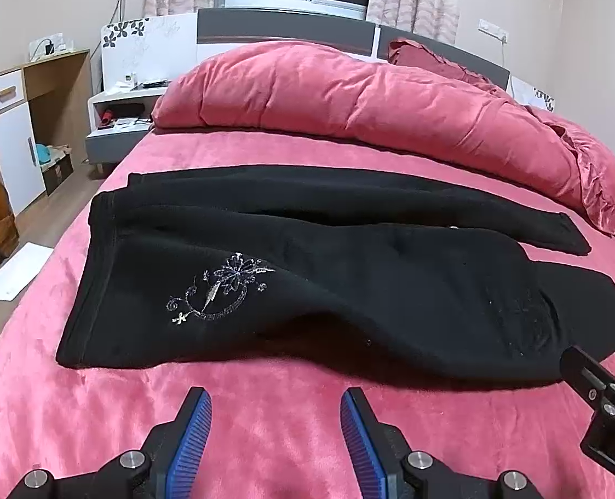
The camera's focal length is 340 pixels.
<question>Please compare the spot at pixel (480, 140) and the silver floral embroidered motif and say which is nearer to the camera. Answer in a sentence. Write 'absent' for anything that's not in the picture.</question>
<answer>Looking at the spot at pixel (480, 140) and the silver floral embroidered motif, the camera sits closer to the silver floral embroidered motif.</answer>
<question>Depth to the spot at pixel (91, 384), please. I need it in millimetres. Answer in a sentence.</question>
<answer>The camera is separated from the spot at pixel (91, 384) by 206 millimeters.</answer>
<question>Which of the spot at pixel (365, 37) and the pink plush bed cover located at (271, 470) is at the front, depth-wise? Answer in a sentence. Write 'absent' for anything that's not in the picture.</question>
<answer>Comparing how far the spot at pixel (365, 37) and the pink plush bed cover located at (271, 470) are from the camera, the nearer is the pink plush bed cover located at (271, 470).</answer>
